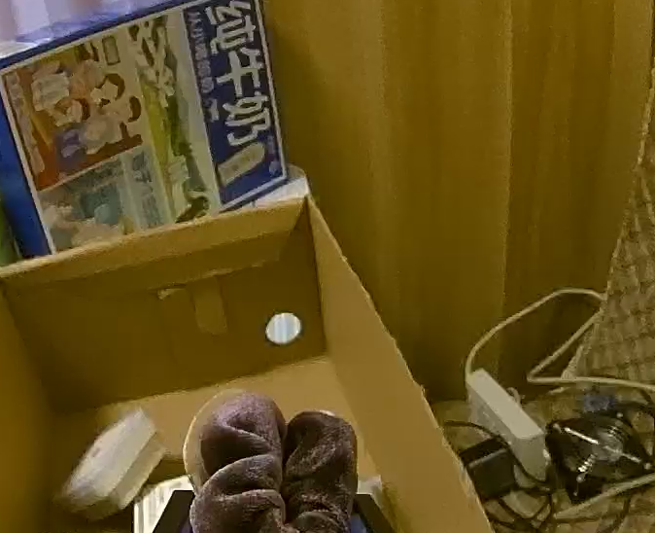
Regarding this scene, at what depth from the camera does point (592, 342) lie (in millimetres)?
910

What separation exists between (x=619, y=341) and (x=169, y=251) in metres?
0.62

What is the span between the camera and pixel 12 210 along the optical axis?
0.62m

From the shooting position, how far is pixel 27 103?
21.38 inches

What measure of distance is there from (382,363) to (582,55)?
616 millimetres

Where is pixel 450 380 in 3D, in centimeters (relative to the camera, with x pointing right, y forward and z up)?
(17.4, 100.9, -15.8)

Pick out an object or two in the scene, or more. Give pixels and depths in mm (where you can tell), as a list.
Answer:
- dark purple plush sock (274,499): 121 mm
- power strip (506,411): 799 mm
- cardboard box (380,408)

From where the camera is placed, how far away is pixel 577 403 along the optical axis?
88.6 cm

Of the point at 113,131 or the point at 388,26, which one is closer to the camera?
the point at 113,131

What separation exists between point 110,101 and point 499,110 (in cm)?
45.6

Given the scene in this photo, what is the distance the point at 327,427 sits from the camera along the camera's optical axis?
140 millimetres

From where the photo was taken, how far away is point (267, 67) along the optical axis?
2.320 ft

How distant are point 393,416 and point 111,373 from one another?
8.84 inches

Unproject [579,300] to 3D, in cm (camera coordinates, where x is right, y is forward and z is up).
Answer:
(35.8, 99.3, -4.2)

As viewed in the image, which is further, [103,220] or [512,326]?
[512,326]

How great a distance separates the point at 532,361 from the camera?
994 mm

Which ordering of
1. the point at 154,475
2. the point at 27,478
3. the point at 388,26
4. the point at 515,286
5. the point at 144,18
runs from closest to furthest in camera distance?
the point at 27,478, the point at 154,475, the point at 144,18, the point at 388,26, the point at 515,286

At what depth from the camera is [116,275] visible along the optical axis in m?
0.45
